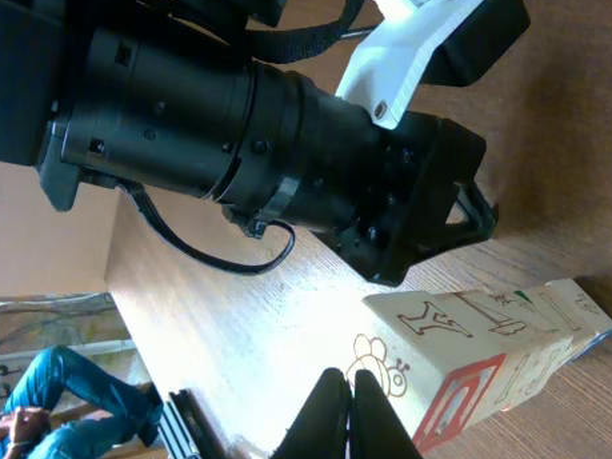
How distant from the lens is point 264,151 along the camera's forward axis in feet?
0.491

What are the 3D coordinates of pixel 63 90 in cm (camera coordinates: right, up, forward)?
(-6.6, 3.8, 12.4)

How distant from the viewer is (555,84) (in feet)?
0.702

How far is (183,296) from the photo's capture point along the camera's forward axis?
1.762 ft

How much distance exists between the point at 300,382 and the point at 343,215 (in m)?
0.231

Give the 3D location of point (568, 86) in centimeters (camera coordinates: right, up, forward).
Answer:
(13.5, 7.3, 20.9)

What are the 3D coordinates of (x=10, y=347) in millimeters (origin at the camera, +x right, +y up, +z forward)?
(-1218, -489, 1895)

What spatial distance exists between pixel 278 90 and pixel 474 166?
0.081 m

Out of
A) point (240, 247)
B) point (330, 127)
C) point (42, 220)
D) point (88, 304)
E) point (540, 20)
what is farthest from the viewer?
point (88, 304)

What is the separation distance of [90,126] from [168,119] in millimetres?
21

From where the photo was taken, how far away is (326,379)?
0.085 metres

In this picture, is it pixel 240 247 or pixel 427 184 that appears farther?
pixel 240 247

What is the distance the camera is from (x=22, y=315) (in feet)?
6.712

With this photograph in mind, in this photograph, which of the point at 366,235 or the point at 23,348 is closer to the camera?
the point at 366,235

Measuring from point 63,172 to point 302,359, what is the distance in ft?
0.876

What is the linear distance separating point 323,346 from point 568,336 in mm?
219

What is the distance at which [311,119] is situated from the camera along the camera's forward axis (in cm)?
15.6

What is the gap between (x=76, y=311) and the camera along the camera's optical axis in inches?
85.34

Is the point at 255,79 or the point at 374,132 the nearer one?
the point at 255,79

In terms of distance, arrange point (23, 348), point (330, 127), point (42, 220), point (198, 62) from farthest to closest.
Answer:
point (23, 348), point (42, 220), point (330, 127), point (198, 62)

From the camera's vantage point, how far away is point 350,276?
12.76 inches

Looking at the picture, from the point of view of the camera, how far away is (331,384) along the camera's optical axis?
0.082m

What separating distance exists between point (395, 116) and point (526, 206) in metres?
0.109
